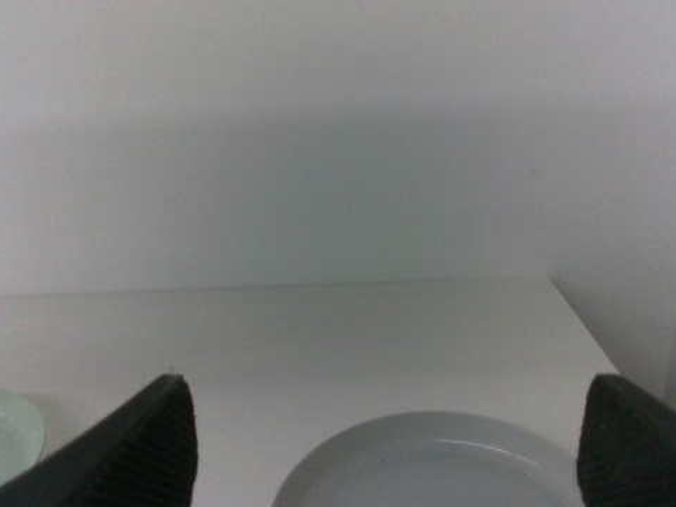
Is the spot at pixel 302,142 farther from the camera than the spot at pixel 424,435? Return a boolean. true
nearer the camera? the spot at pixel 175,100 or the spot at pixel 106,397 the spot at pixel 106,397
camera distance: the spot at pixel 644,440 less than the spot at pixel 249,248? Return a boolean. true
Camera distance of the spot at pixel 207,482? 388 mm
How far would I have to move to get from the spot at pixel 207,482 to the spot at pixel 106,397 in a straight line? 139 mm
